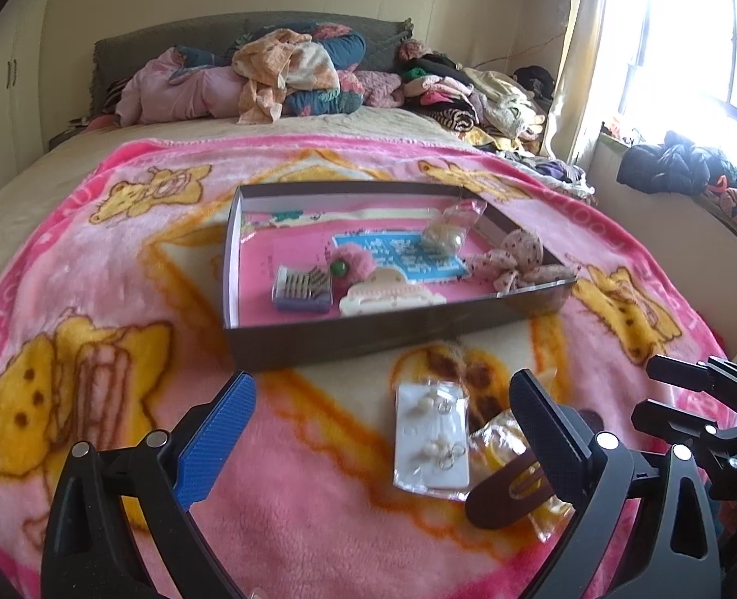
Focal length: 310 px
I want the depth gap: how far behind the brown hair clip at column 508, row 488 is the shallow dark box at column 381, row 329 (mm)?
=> 64mm.
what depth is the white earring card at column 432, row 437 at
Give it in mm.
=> 155mm.
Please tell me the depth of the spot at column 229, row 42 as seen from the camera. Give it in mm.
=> 1224mm.
